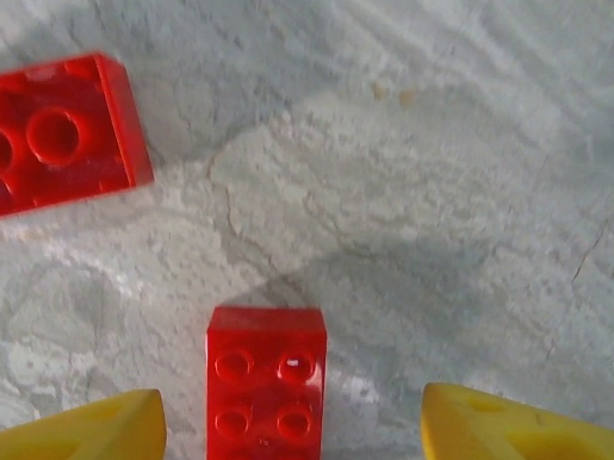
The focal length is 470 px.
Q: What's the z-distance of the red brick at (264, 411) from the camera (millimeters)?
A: Approx. 119 mm
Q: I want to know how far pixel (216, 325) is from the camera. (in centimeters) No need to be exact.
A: Approx. 12 cm
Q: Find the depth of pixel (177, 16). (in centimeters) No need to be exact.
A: Approx. 12 cm
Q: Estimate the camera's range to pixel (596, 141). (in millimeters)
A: Approx. 136 mm
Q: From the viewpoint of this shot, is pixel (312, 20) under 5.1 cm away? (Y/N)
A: N
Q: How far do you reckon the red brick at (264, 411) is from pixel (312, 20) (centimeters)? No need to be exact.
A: Approx. 10 cm
